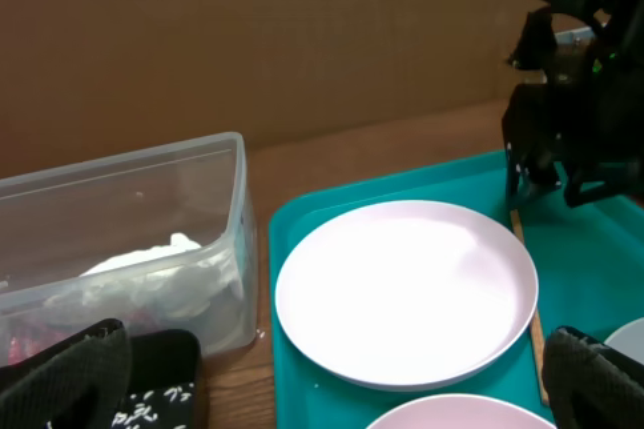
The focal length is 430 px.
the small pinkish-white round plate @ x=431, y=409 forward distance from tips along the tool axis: 0.065 m
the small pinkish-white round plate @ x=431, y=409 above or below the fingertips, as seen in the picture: Below
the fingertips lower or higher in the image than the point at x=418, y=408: Higher
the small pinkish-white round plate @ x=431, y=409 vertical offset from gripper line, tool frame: Down: 0.108 m
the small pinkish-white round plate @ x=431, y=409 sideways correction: Right: 0.044 m
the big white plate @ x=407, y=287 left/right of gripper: Right
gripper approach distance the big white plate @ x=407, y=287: 0.193 m
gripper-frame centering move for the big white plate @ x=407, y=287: Right: 0.052 m / down: 0.138 m
